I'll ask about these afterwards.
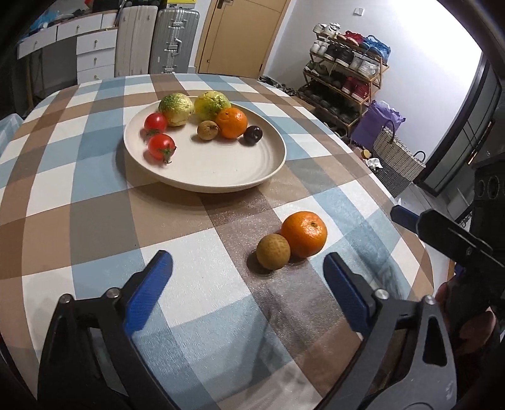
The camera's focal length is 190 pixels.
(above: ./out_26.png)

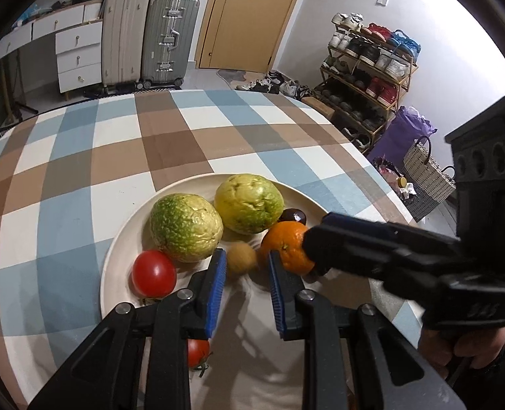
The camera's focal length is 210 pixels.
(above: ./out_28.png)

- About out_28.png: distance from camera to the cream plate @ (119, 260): 11 cm.
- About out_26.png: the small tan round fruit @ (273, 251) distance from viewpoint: 14 cm.
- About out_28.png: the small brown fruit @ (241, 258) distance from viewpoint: 14 cm.
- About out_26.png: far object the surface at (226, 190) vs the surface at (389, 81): The surface at (389, 81).
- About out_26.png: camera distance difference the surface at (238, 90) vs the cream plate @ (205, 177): 23 cm.
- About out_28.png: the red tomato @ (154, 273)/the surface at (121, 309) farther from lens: The red tomato @ (154, 273).
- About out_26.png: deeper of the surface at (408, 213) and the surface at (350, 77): The surface at (350, 77).
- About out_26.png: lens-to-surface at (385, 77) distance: 108 cm.
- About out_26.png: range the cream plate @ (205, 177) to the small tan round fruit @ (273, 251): 11 cm.
